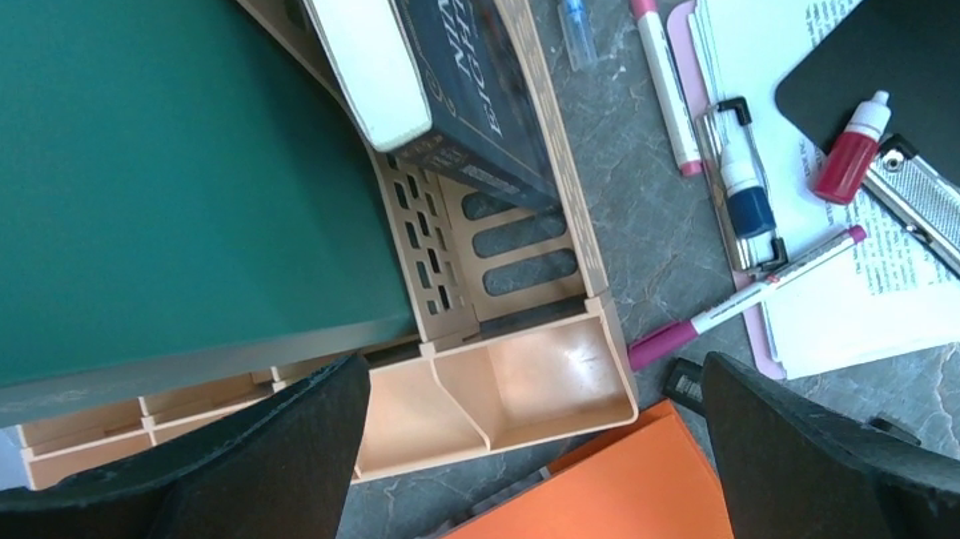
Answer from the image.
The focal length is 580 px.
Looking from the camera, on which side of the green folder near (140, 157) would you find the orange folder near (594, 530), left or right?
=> right
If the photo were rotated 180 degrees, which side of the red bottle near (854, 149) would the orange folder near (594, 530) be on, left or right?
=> right
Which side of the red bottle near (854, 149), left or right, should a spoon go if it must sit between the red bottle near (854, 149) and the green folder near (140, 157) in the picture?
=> left
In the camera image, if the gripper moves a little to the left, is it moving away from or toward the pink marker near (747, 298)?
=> away from
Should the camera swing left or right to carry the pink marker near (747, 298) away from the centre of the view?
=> left
